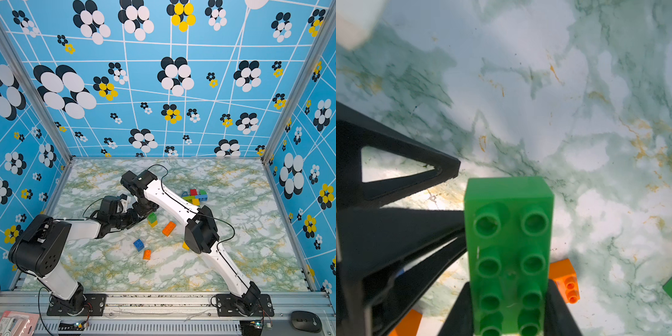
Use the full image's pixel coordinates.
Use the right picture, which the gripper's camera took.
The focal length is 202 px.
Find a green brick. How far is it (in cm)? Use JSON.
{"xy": [507, 239], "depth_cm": 7.3}
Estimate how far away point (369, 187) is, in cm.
13.2
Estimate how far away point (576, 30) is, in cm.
14.2
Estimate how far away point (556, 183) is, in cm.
17.7
